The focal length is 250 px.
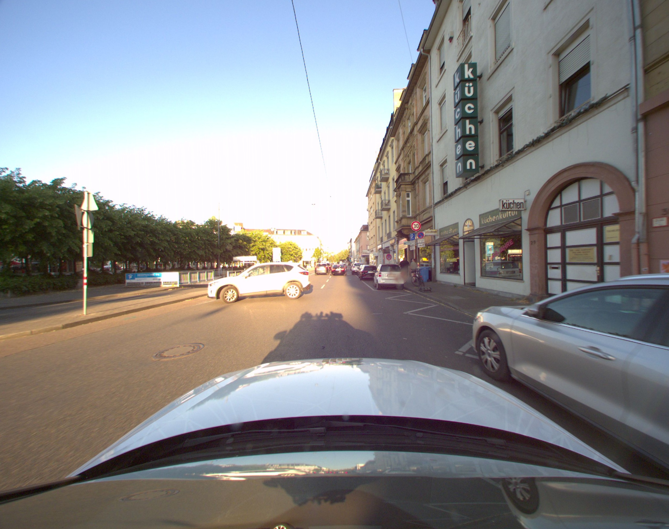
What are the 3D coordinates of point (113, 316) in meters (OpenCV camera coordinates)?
(-7.73, 1.80, 8.57)

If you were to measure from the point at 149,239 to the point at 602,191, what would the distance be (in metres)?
32.2

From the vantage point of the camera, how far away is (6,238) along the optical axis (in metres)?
13.6

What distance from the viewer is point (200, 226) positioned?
3700 cm

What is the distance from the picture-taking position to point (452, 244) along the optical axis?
52.6ft

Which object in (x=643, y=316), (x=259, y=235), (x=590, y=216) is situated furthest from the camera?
(x=259, y=235)

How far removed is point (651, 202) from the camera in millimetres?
5203

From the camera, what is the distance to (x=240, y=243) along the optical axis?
42.1 meters

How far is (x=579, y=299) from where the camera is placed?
7.95ft

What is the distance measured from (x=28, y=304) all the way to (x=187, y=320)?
11411 millimetres

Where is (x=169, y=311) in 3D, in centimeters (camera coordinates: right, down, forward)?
(-635, 179, 937)

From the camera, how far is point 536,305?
2625 millimetres

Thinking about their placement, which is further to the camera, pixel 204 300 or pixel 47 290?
pixel 47 290

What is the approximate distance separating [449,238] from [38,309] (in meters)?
21.4

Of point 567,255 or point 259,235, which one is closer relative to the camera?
point 567,255

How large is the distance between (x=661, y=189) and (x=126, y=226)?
3203 cm

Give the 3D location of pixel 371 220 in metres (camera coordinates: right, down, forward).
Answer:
(6.80, -8.77, 52.61)

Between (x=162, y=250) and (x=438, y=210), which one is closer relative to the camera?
(x=438, y=210)

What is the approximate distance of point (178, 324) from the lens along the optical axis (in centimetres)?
705

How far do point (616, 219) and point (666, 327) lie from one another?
6.28m

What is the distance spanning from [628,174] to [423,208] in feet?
45.9

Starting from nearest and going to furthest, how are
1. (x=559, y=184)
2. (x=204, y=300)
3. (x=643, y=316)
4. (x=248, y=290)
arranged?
(x=643, y=316)
(x=559, y=184)
(x=248, y=290)
(x=204, y=300)

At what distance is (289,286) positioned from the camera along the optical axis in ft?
36.5
